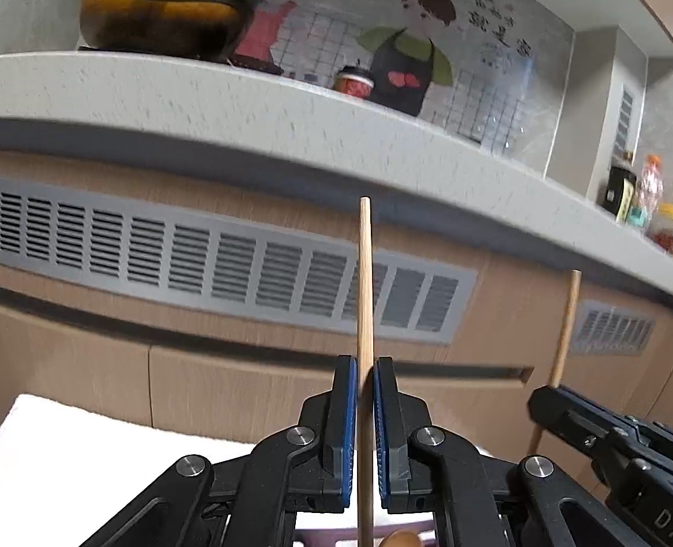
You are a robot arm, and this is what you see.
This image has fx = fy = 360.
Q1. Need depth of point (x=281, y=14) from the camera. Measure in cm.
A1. 66.3 cm.

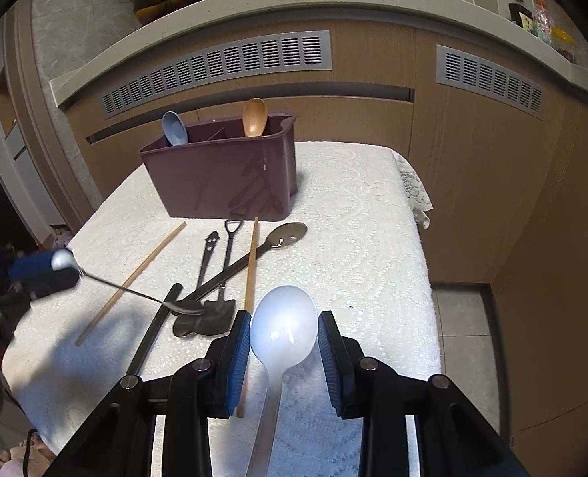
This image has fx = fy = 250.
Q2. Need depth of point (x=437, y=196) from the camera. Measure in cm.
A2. 49.3 cm.

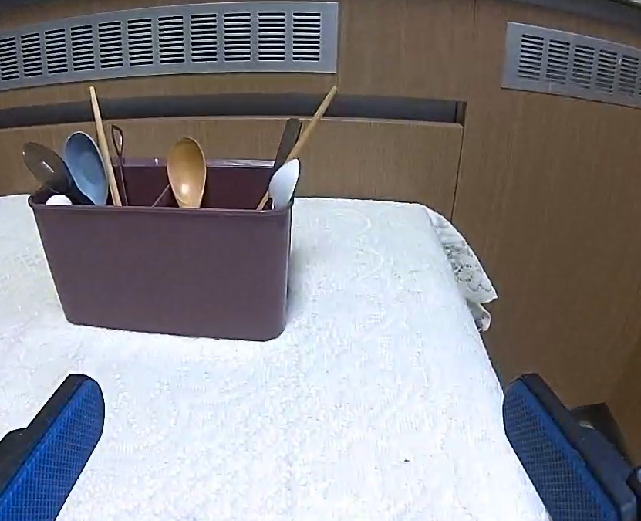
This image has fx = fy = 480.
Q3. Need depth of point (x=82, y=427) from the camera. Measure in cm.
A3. 9.4 cm.

